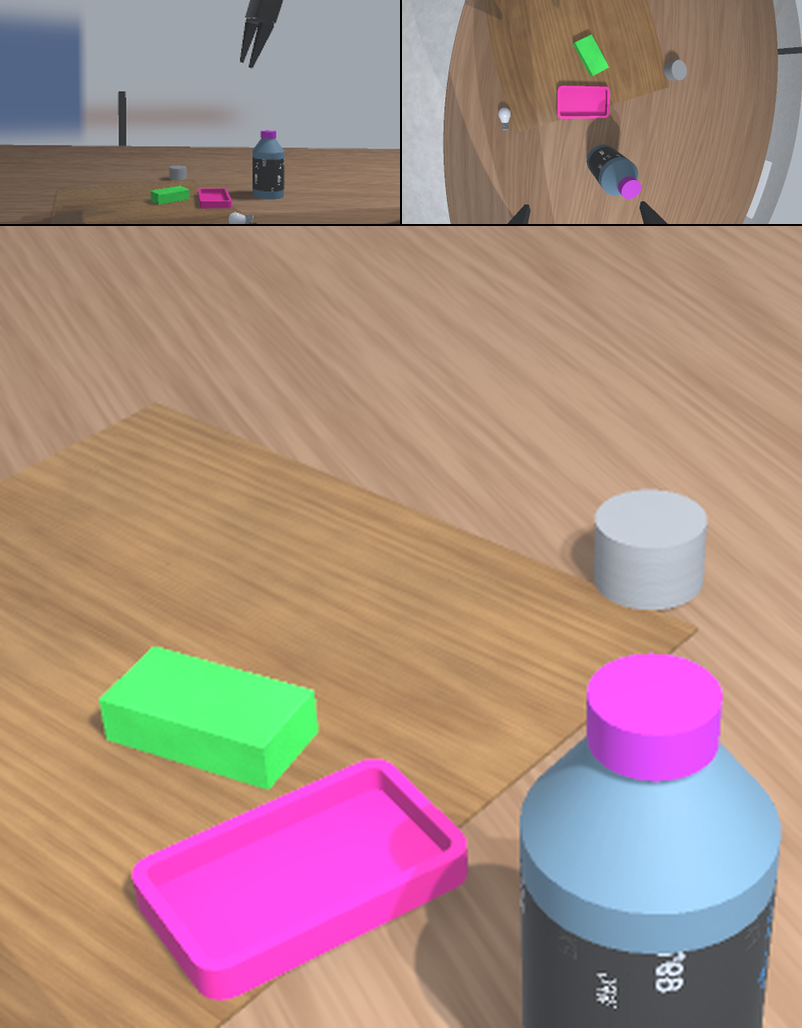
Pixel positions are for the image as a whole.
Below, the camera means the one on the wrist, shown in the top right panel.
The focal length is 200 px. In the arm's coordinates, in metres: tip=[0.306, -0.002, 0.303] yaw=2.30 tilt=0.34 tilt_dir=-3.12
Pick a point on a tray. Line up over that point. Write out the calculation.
Tray: pixel (582, 102)
Where the gripper would land: (551, 129)
Gap right in the image ≈ 0.056 m
Gap up in the image ≈ 0.045 m
Image right, in the arm's axes = (cos(yaw), sin(yaw)) = (cos(2.30), sin(2.30)) = (-0.666, 0.746)
Image up, in the arm's axes = (-sin(yaw), cos(yaw)) = (-0.746, -0.666)
Move = gap right * image right + gap up * image up = 0.056 * (-0.666, 0.746) + 0.045 * (-0.746, -0.666) = (-0.071, 0.012) m
Goal = tip + move = (0.306, -0.002) + (-0.071, 0.012) = (0.235, 0.010) m
Distance to move = sqrt((-0.071)^2 + 0.012^2) = 0.072 m
Already lined up (within 0.02 m)? 0.072 >= 0.02, so no
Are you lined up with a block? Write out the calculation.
Block: pixel (590, 55)
Where the gripper would land: (551, 129)
Gap right in the image ≈ 0.067 m
Gap up in the image ≈ 0.123 m
Image right, in the arm's axes = (cos(yaw), sin(yaw)) = (cos(2.30), sin(2.30)) = (-0.666, 0.746)
Image up, in the arm's axes = (-sin(yaw), cos(yaw)) = (-0.746, -0.666)
Move = gap right * image right + gap up * image up = 0.067 * (-0.666, 0.746) + 0.123 * (-0.746, -0.666) = (-0.136, -0.032) m
Goal = tip + move = (0.306, -0.002) + (-0.136, -0.032) = (0.170, -0.034) m
Distance to move = sqrt((-0.136)^2 + (-0.032)^2) = 0.140 m
Lined up (within 0.02 m)? 0.140 >= 0.02, so no
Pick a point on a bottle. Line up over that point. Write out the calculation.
Bottle: pixel (614, 172)
Where the gripper would land: (551, 129)
Gap right in the image ≈ 0.077 m
Gap up in the image ≈ -0.049 m
Image right, in the arm's axes = (cos(yaw), sin(yaw)) = (cos(2.30), sin(2.30)) = (-0.666, 0.746)
Image up, in the arm's axes = (-sin(yaw), cos(yaw)) = (-0.746, -0.666)
Move = gap right * image right + gap up * image up = 0.077 * (-0.666, 0.746) + (-0.049) * (-0.746, -0.666) = (-0.015, 0.090) m
Goal = tip + move = (0.306, -0.002) + (-0.015, 0.090) = (0.291, 0.088) m
Distance to move = sqrt((-0.015)^2 + 0.090^2) = 0.091 m
Already lined up (within 0.02 m)? 0.091 >= 0.02, so no
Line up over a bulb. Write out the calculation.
Bulb: pixel (504, 117)
Where the gripper would land: (551, 129)
Gap right in the image ≈ -0.077 m
Gap up in the image ≈ 0.027 m
Image right, in the arm's axes = (cos(yaw), sin(yaw)) = (cos(2.30), sin(2.30)) = (-0.666, 0.746)
Image up, in the arm's axes = (-sin(yaw), cos(yaw)) = (-0.746, -0.666)
Move = gap right * image right + gap up * image up = -0.077 * (-0.666, 0.746) + 0.027 * (-0.746, -0.666) = (0.031, -0.075) m
Goal = tip + move = (0.306, -0.002) + (0.031, -0.075) = (0.337, -0.077) m
Distance to move = sqrt(0.031^2 + (-0.075)^2) = 0.081 m
Already lined up (within 0.02 m)? 0.081 >= 0.02, so no
